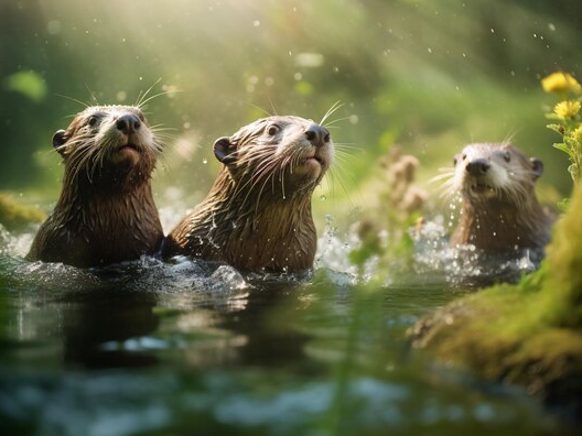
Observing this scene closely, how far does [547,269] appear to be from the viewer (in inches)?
111

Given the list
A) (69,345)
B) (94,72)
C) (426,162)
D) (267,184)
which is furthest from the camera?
(94,72)

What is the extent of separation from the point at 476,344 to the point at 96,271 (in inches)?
102

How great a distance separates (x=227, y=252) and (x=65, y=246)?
86 cm

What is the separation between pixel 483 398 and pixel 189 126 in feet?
26.1

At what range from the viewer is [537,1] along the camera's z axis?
9.05 m

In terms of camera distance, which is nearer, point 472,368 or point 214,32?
point 472,368

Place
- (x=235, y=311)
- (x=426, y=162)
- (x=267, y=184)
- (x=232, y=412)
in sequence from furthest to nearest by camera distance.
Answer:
1. (x=426, y=162)
2. (x=267, y=184)
3. (x=235, y=311)
4. (x=232, y=412)

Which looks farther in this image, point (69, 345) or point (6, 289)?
point (6, 289)

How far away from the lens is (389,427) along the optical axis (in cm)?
207

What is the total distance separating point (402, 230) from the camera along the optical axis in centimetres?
241

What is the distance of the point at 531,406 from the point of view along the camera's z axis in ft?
7.11

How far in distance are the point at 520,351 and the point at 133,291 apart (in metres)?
2.15

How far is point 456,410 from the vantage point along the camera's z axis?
217cm

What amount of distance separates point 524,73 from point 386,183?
24.3 ft

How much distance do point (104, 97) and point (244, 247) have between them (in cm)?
581

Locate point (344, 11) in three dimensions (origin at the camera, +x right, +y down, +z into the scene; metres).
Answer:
(0.62, -2.39, 10.39)

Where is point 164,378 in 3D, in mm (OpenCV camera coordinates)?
(-342, 435, 2443)

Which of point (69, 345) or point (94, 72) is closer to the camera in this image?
point (69, 345)

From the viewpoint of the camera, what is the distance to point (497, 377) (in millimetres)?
2357

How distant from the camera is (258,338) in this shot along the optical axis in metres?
2.96

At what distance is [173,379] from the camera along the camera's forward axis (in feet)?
8.00

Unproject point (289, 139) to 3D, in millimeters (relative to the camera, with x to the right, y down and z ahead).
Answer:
(-8, -400, 4558)
